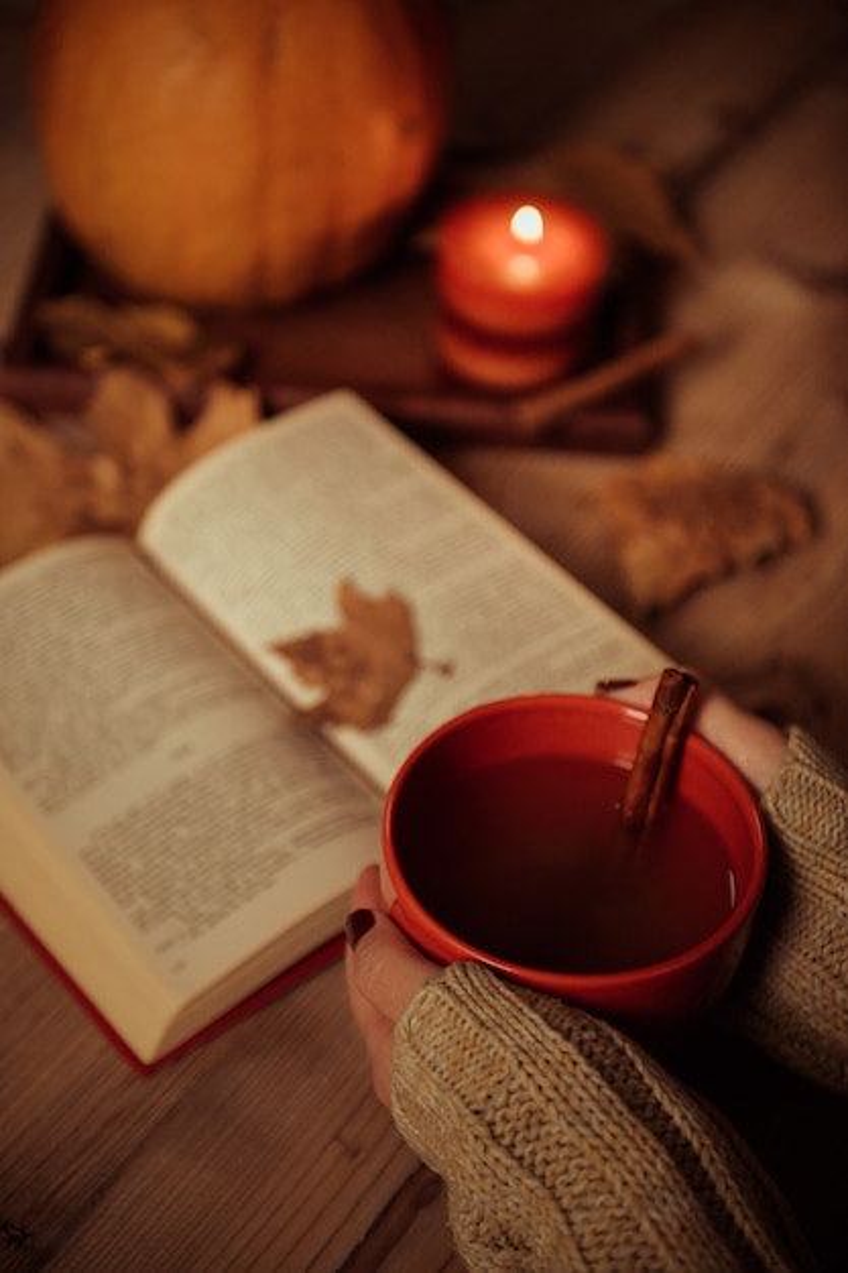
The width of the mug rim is 4.0 inches.
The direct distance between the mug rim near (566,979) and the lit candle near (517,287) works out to 16.5 inches.
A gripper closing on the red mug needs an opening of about 4.3 inches.
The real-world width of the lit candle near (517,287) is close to 2.8 inches.
